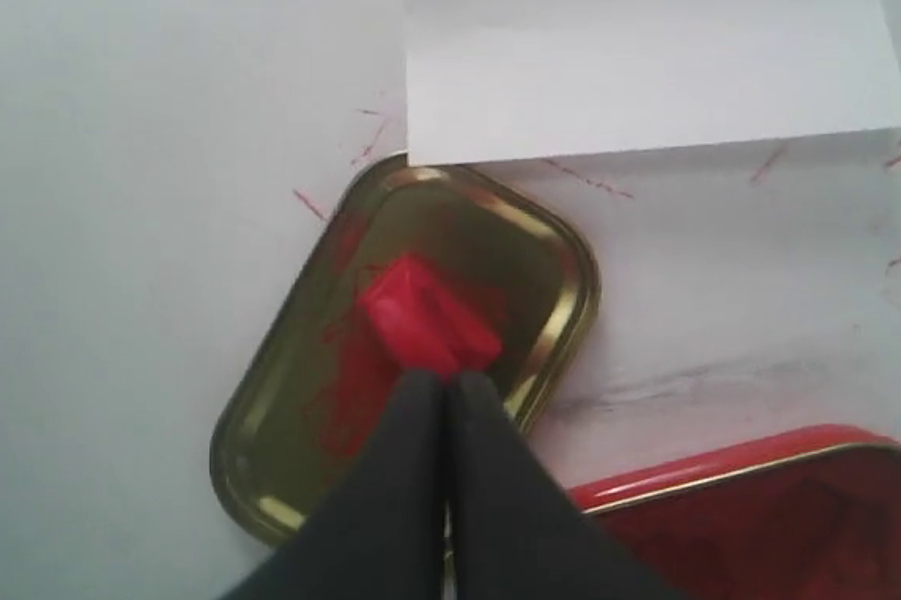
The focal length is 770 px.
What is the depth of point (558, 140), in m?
0.243
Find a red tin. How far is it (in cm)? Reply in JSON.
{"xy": [802, 533], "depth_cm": 23.0}
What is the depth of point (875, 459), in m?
0.227
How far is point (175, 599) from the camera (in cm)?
25.5
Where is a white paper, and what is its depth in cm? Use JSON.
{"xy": [574, 29], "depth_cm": 24.4}
